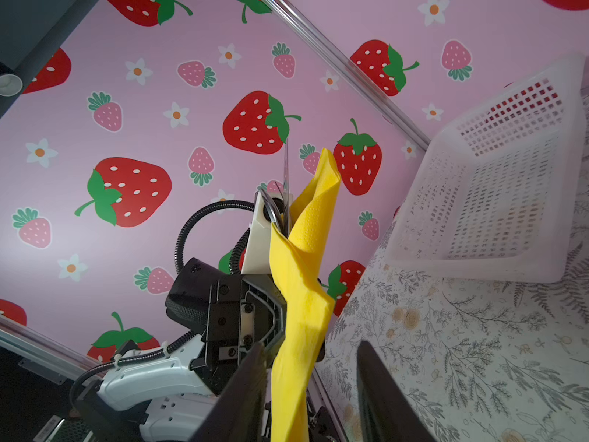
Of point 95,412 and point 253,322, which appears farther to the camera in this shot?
point 95,412

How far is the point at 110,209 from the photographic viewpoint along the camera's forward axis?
0.66m

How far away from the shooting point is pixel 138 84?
2.186ft

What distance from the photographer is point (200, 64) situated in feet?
2.27

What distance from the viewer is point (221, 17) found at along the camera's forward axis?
2.294 feet

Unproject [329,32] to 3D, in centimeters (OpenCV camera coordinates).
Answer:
(10.5, -52.0, 71.6)

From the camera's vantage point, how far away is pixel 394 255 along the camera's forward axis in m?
0.47

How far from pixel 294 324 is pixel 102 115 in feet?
2.53

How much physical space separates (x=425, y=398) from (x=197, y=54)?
0.88 meters

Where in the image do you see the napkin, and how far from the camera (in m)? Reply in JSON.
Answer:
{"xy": [301, 306], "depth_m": 0.125}

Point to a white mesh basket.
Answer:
[498,183]

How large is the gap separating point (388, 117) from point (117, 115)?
77.2 centimetres

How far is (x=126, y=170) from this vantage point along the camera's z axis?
0.67m

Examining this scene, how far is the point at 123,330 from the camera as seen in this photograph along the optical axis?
67.4 cm

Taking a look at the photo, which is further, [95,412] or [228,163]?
[228,163]

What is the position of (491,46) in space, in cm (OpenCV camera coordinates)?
(40.2, -33.1, 46.8)

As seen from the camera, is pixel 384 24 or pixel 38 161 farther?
pixel 38 161

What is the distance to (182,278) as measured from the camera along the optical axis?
0.28 metres

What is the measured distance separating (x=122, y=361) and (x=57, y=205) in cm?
47.9
